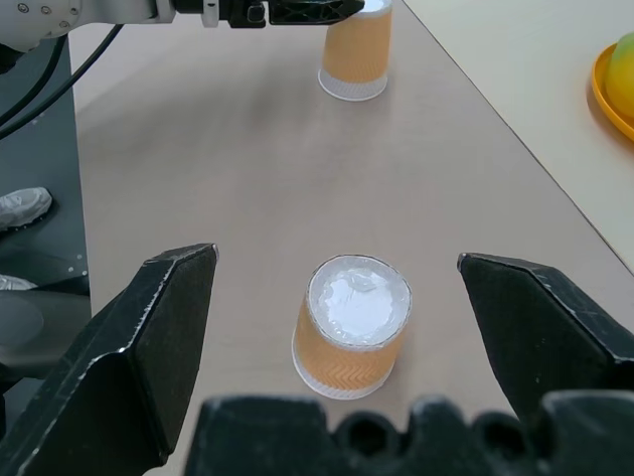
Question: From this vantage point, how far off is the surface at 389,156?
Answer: 362 mm

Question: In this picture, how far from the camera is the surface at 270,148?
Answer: 359 mm

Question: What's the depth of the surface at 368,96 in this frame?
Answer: 399 mm

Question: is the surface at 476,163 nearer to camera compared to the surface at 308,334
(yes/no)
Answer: no

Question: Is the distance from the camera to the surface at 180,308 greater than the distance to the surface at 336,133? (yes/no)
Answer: no

